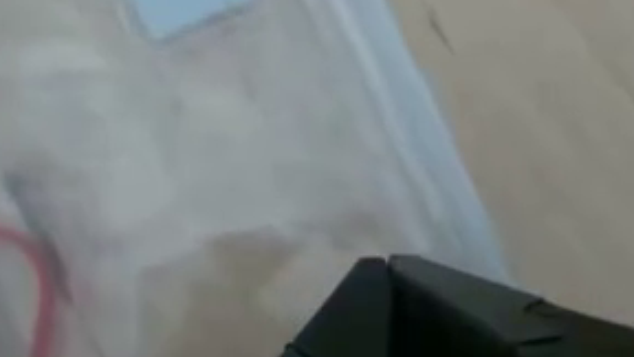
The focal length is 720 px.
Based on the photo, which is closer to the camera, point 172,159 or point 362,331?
point 362,331

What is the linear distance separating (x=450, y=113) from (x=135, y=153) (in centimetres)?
6.1

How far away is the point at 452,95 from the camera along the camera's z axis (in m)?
0.136

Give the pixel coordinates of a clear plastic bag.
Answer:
(164, 135)

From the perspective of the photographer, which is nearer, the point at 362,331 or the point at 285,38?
the point at 362,331

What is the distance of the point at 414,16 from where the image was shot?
13.9 cm

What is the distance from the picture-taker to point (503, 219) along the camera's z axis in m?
0.130

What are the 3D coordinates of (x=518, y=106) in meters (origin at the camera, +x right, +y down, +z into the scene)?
(0.038, -0.014, 0.134)

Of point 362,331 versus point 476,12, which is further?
point 476,12

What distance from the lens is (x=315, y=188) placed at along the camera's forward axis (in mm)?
134

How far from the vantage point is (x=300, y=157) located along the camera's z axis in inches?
5.32

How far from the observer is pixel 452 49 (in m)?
0.138

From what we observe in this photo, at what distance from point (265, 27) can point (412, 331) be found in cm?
8.0

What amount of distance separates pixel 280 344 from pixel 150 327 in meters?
0.024

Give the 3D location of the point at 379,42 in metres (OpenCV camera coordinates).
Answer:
(0.012, -0.026, 0.139)

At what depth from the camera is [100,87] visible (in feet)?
0.461

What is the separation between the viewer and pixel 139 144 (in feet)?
0.452
